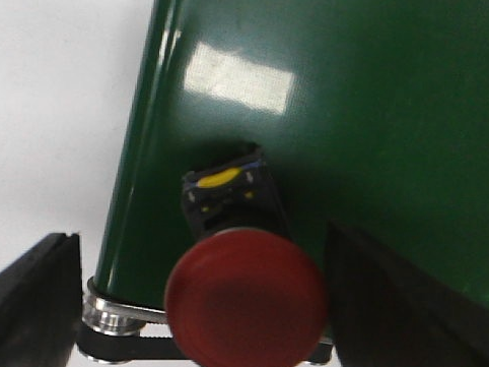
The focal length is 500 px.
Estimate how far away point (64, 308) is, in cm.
11.1
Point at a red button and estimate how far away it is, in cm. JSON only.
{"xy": [247, 297], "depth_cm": 12.1}
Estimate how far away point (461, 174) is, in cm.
19.7
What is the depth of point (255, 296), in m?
0.121
